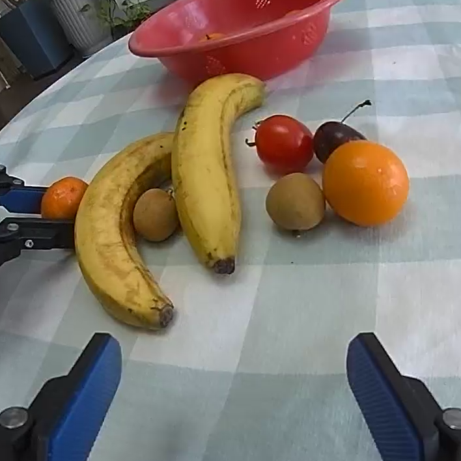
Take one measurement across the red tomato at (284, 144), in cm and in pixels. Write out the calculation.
Physical size ≈ 3.1 cm
Endpoints: (254, 144), (312, 144)
Size in pixels = 312 − 254 = 58 px
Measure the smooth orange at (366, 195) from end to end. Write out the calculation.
Physical size ≈ 3.7 cm
Endpoints: (366, 140), (366, 226)
Size in pixels = 226 − 140 = 86 px
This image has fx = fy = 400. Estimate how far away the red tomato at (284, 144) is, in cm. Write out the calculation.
Depth = focal length × physical size / size in pixels = 400 × 3.1 / 58 = 21.4 cm
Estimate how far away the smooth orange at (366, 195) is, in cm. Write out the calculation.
Depth = focal length × physical size / size in pixels = 400 × 3.7 / 86 = 17.2 cm
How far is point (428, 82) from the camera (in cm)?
23.3
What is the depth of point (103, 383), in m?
0.098
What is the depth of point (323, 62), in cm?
29.1
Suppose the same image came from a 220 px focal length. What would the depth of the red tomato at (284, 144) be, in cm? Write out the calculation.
Depth = focal length × physical size / size in pixels = 220 × 3.1 / 58 = 11.8 cm
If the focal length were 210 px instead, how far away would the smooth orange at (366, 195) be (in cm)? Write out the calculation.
Depth = focal length × physical size / size in pixels = 210 × 3.7 / 86 = 9.0 cm
